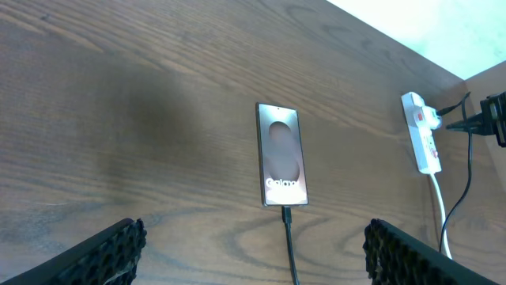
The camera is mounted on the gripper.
Prompt: If the camera rolled a half turn around its lens axis, which side of the image would the white adapter be on, left or right?
(A) right
(B) left
Response: (B)

Prompt: Would denying that the white adapter is to the right of the phone be a mistake?
(A) no
(B) yes
Response: (B)

